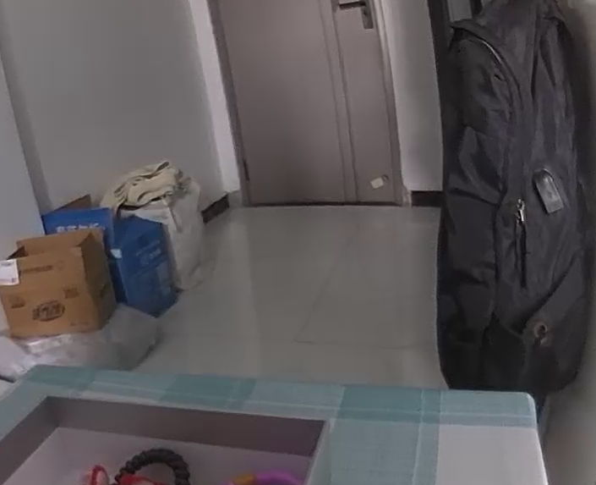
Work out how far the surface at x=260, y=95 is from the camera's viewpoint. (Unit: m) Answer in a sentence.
Measured from the camera, the surface at x=260, y=95 is 2.601 m away.
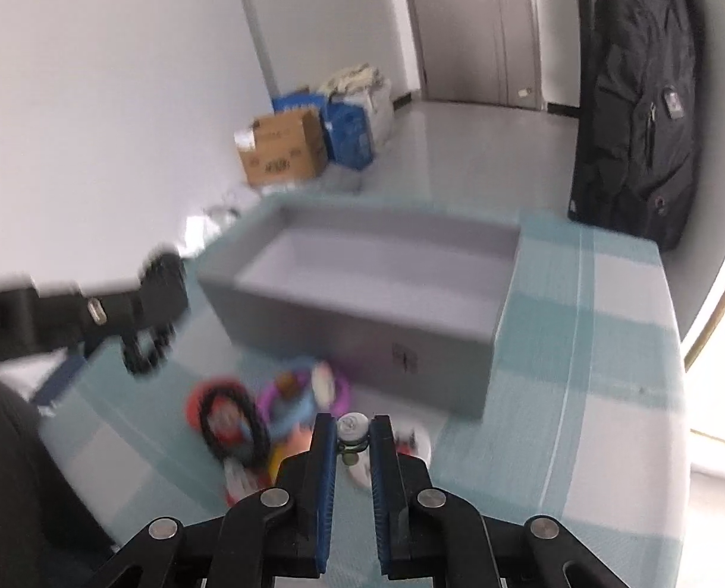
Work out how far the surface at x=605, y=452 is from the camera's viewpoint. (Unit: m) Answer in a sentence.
Measured from the camera, the surface at x=605, y=452 is 0.145 m away.
